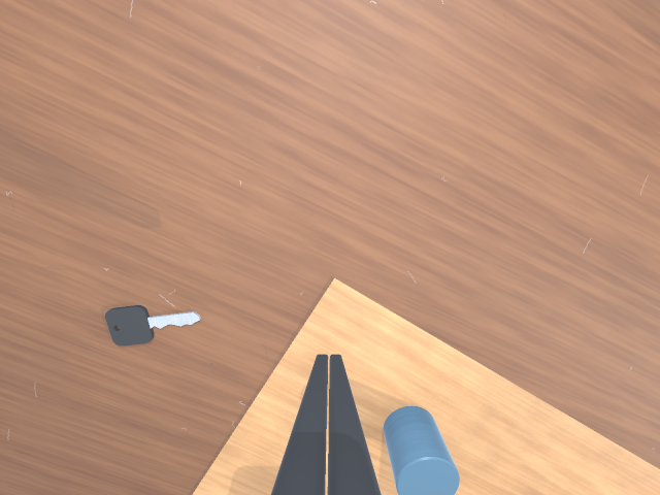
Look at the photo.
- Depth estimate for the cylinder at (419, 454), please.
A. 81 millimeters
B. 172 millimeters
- B
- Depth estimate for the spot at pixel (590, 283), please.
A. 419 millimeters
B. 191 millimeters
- B
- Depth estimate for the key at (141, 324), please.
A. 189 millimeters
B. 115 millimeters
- A
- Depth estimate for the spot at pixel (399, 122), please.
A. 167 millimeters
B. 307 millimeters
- A
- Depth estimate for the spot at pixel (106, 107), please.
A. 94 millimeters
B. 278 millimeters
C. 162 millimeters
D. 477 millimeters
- C
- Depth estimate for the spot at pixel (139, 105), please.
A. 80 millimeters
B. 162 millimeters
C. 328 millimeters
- B
